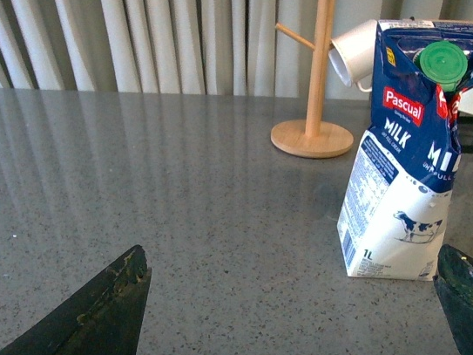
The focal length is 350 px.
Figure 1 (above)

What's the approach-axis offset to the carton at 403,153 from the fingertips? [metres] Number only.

0.144

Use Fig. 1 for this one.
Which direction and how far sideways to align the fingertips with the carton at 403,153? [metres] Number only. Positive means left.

-0.097

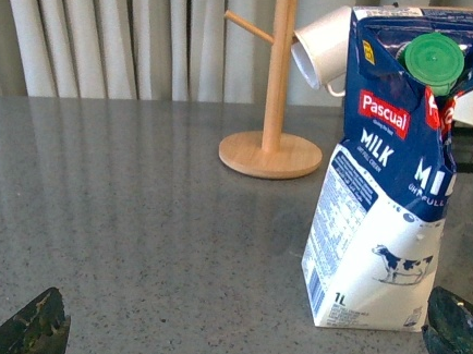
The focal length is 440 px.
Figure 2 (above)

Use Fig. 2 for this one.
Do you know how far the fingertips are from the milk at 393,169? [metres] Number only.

0.174

